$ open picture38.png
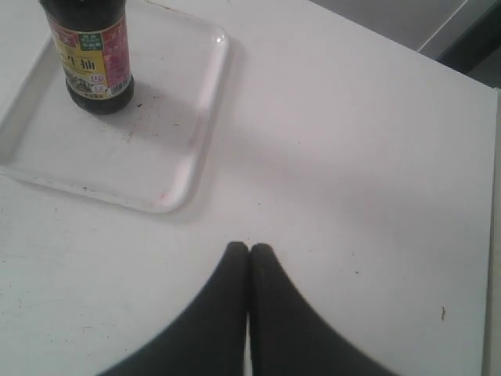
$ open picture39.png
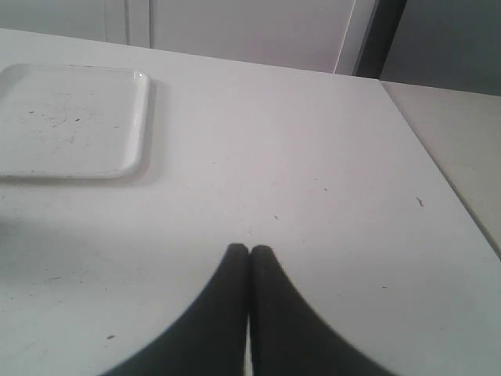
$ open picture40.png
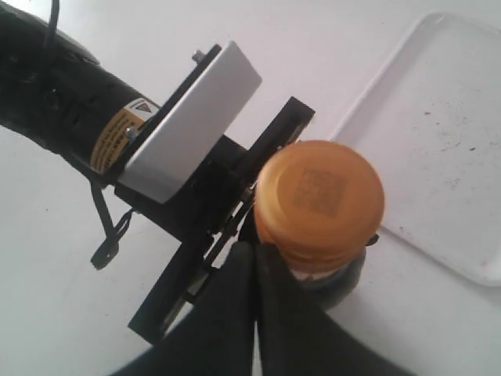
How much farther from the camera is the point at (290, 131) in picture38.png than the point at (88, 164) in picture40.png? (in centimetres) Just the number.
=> 23.9
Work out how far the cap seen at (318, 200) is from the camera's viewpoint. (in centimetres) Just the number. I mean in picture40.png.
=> 11.7
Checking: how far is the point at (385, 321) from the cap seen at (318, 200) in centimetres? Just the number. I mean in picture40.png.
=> 26.0
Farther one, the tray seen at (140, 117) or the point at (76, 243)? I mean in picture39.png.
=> tray seen at (140, 117)
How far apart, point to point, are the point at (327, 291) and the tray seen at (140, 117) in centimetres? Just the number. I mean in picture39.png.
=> 31.8
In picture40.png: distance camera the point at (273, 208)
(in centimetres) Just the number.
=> 11.8
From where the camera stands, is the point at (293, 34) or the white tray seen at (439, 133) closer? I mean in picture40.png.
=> white tray seen at (439, 133)
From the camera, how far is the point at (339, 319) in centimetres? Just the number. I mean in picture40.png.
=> 33.3
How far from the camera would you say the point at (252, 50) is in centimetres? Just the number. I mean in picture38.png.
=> 51.8
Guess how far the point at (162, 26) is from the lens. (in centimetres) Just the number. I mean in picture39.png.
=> 109.0
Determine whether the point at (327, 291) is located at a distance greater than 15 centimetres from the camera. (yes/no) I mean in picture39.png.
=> yes
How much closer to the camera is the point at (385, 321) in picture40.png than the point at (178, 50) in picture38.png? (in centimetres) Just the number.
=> 15.8
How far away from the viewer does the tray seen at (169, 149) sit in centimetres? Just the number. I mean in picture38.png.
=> 43.1
